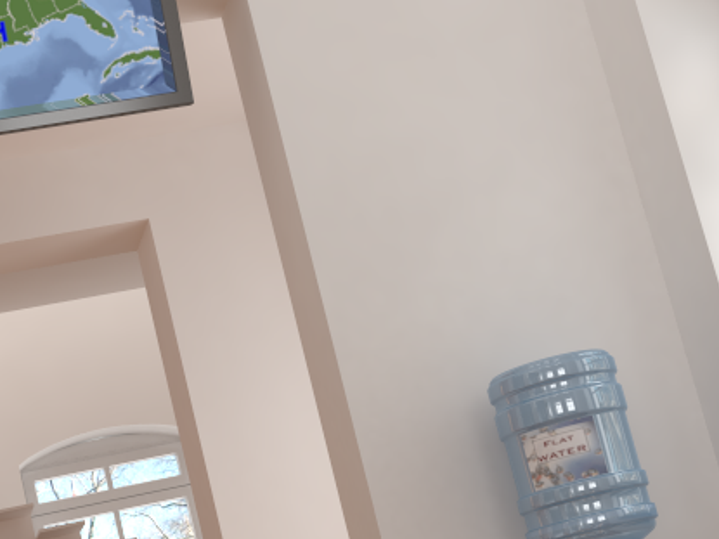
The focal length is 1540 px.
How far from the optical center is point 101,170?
7.28 m

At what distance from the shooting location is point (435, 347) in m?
4.79

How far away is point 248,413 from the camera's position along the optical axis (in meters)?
7.11

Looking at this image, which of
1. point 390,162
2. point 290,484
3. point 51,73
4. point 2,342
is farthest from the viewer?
point 2,342

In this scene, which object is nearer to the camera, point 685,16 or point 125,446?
point 685,16

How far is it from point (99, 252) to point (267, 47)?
288cm

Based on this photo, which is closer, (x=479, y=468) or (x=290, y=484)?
(x=479, y=468)

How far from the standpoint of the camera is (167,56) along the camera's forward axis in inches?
187

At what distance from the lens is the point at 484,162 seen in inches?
198

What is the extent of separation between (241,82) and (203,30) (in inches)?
48.9

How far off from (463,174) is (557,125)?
0.37 metres

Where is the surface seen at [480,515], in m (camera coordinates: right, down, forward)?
(0.37, 0.75, 4.67)

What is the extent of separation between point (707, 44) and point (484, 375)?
1241mm

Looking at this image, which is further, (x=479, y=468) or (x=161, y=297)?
(x=161, y=297)

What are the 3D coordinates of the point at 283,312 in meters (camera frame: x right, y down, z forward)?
(-0.36, 0.21, 7.30)

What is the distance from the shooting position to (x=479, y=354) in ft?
15.8

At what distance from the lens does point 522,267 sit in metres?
4.95

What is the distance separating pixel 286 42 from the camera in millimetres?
4974

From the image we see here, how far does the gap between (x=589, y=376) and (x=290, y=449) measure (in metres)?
2.91

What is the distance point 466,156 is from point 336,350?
2.58ft

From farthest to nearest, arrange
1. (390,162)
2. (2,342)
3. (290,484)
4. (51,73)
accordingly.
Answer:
(2,342) > (290,484) > (390,162) > (51,73)

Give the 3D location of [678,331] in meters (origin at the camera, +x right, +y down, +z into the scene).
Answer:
(1.01, 0.20, 5.02)

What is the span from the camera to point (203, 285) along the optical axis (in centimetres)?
724
